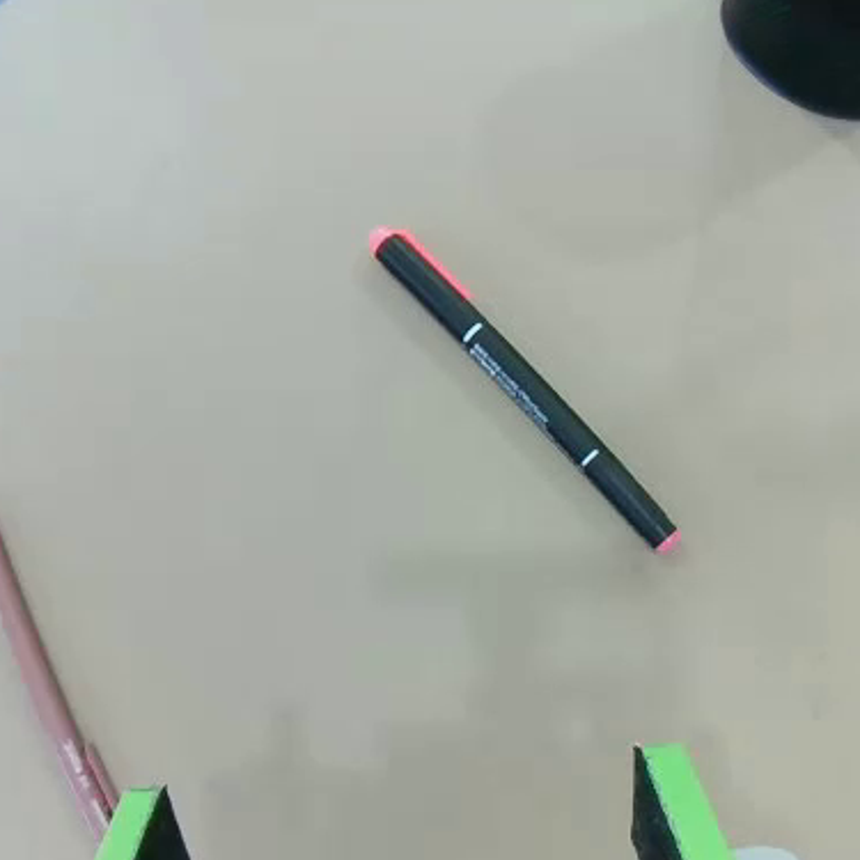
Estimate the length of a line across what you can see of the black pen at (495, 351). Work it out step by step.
Real size: about 13.7 cm
Opposite edges: (380, 230), (678, 545)
Size in pixels = sqrt((678 - 380)^2 + (545 - 230)^2) = 434 px
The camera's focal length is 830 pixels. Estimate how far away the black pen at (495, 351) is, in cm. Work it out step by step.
Depth = focal length * real size / size in pixels = 830 * 13.7 / 434 = 26.2 cm
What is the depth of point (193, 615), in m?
0.263
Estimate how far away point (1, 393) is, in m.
0.284
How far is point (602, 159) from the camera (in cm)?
25.7
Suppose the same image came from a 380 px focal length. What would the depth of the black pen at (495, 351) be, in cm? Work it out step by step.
Depth = focal length * real size / size in pixels = 380 * 13.7 / 434 = 12.0 cm
